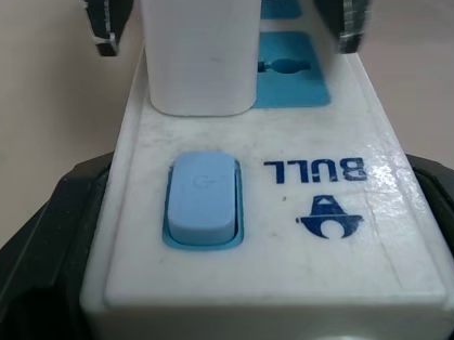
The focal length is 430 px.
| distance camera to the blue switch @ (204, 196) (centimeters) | 6.7 |
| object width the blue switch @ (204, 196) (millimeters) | 11 |
